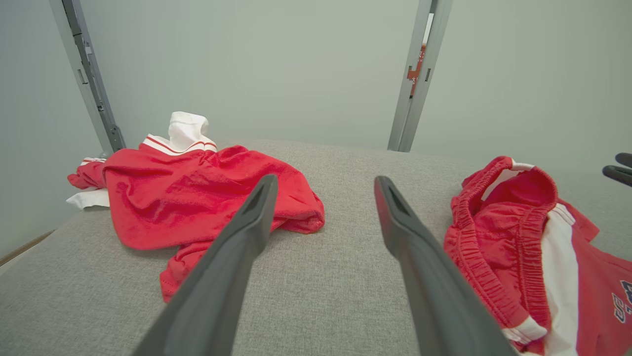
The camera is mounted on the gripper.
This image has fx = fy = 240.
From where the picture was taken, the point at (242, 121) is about 791mm away.
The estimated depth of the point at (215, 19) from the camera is 651mm.
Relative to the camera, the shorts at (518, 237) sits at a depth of 214mm.
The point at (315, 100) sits 733mm from the camera.
